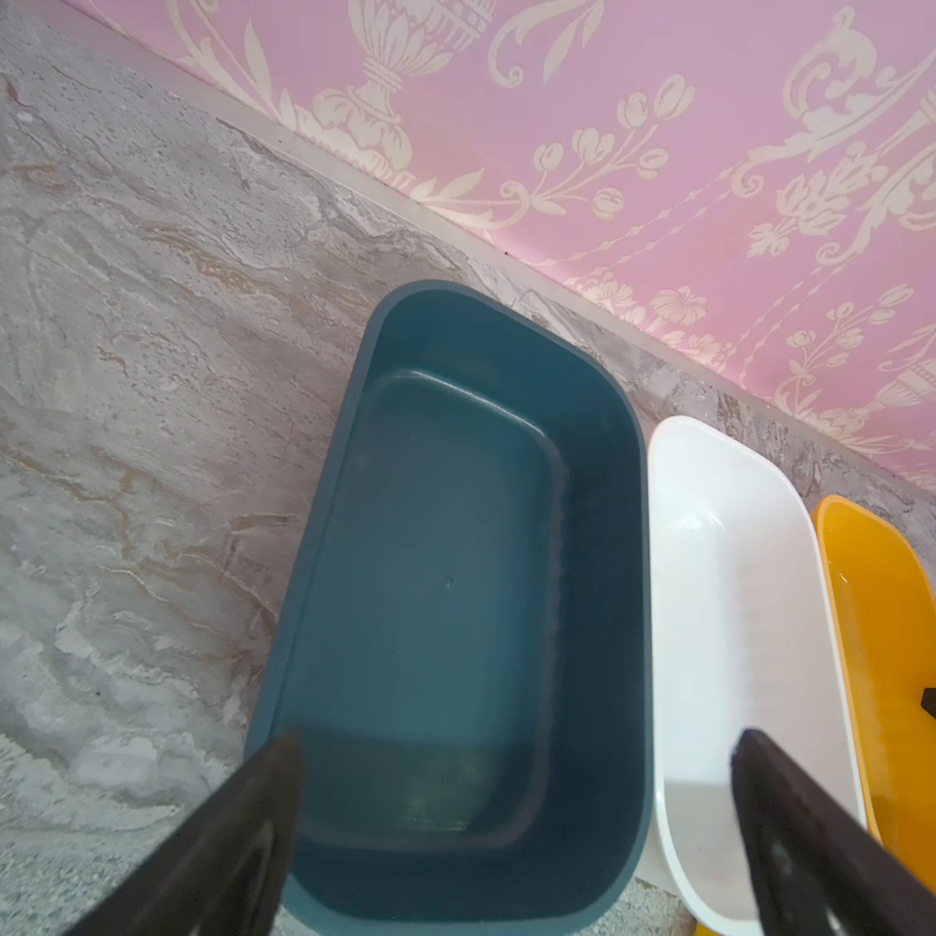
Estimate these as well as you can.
If the teal container at (459, 671) were picked up and set down at the white tub at (745, 629), it would have traveled across the image to the right.
the depth move for the teal container at (459, 671) to reach the white tub at (745, 629), relative to the camera, is farther
